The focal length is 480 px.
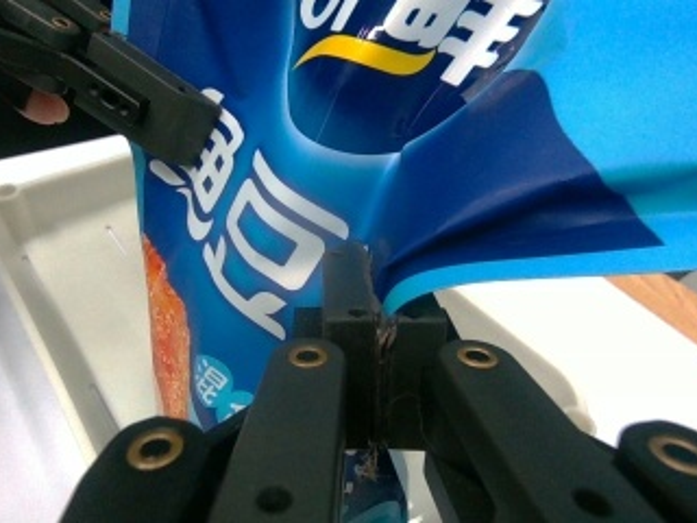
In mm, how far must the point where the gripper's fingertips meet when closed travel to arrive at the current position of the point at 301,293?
14

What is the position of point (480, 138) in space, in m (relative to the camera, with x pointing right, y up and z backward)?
(0.023, 0.022, -0.085)

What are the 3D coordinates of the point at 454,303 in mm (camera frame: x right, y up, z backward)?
(61, -25, -283)

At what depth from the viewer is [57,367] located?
0.210m

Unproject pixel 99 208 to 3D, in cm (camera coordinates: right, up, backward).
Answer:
(-18.0, 3.9, -33.0)

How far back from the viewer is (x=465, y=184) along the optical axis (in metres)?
0.086

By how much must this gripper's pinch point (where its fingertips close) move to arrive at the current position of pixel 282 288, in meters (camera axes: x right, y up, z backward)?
(-0.018, -0.001, -0.009)

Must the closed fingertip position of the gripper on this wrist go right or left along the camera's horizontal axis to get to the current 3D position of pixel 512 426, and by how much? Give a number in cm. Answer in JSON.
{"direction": "right", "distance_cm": 1.8}

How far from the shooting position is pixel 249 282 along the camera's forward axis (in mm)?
129

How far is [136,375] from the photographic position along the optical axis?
0.252 metres

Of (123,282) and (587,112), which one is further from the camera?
(123,282)

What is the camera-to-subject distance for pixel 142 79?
4.74 inches

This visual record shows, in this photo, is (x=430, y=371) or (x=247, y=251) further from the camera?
(x=247, y=251)

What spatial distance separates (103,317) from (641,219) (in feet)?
0.919

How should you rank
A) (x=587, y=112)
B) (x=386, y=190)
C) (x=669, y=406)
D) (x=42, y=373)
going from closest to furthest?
(x=587, y=112) → (x=386, y=190) → (x=42, y=373) → (x=669, y=406)

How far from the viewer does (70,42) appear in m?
0.125

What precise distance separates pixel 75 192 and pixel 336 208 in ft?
0.922

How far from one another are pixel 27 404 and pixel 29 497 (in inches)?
1.92

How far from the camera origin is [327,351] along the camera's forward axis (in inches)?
2.76

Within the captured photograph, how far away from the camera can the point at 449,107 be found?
89 millimetres

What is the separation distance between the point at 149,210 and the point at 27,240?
20.1 cm

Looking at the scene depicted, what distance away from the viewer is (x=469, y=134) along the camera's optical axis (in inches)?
3.40

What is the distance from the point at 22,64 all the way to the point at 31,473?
7.26 inches

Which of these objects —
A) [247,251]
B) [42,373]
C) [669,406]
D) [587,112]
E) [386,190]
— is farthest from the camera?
[669,406]

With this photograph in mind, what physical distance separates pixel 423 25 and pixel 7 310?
28.4cm

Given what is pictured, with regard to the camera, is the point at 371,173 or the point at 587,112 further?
the point at 371,173

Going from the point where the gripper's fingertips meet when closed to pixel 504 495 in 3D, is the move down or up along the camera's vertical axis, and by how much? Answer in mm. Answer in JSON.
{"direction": "down", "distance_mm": 19}
